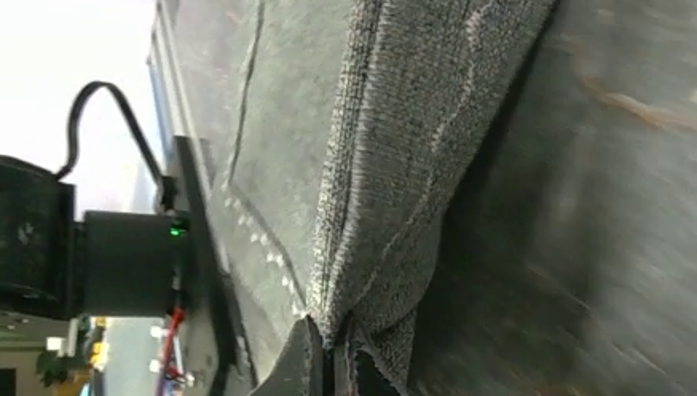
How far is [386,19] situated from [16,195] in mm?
279

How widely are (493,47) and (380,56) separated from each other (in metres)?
0.026

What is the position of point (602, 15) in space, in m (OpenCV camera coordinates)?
(0.049, -0.035, 0.136)

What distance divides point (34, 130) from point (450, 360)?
61.4 cm

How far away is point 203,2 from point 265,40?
5.88 inches

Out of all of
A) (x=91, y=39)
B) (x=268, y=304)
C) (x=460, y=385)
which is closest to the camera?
(x=460, y=385)

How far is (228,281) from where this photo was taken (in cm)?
36.1

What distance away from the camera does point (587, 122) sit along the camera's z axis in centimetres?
13.7

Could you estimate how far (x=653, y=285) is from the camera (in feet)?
0.389

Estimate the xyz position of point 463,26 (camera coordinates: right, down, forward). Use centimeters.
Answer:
(2.4, -3.5, 14.6)

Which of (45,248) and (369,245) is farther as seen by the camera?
(45,248)

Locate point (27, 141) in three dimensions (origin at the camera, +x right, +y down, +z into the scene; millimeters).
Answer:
(-316, -55, 679)

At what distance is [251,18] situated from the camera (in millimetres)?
362

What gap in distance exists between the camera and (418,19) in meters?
0.143

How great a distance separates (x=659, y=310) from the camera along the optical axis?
11.6 centimetres

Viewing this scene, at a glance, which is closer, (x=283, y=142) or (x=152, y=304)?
(x=283, y=142)

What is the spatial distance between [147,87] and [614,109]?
1.915ft

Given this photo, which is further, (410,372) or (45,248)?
(45,248)

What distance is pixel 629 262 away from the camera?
124 mm

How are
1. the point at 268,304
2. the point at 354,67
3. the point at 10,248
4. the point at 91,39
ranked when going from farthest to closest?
1. the point at 91,39
2. the point at 10,248
3. the point at 268,304
4. the point at 354,67

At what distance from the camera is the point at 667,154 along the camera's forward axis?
4.68 inches

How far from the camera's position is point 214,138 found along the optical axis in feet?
1.359

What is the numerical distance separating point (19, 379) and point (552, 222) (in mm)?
7479
